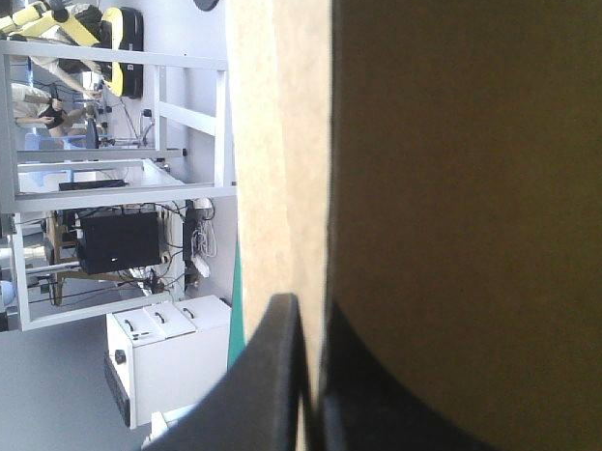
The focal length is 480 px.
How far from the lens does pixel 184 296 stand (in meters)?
3.03

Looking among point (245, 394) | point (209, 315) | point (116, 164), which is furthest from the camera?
point (116, 164)

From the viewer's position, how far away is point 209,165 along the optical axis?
9.065ft

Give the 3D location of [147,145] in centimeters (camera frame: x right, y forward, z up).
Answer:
(-116.3, 360.2, 60.9)

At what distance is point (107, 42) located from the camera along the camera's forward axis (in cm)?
360.6

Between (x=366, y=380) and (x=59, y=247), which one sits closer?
(x=366, y=380)

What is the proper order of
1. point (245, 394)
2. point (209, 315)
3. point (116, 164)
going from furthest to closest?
point (116, 164), point (209, 315), point (245, 394)

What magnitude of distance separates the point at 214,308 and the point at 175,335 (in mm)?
356

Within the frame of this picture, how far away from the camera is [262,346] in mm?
91

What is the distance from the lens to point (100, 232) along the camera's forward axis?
272.8 cm

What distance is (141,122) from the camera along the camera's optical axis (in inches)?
143.49

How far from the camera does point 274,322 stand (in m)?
0.10

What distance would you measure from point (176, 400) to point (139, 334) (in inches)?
13.46

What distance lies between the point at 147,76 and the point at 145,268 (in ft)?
4.76

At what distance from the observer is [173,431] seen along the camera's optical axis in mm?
66

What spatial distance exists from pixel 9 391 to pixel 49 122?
6.416 ft

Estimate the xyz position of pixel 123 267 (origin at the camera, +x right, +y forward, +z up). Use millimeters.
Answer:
(-1048, 2846, -250)

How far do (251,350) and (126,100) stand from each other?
4246 mm

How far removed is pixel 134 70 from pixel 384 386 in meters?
4.01

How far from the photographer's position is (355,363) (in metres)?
0.08

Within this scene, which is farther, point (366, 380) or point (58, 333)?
point (58, 333)

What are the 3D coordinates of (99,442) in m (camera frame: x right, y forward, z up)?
(-1.093, 2.673, -1.176)

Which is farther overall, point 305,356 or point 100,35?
point 100,35
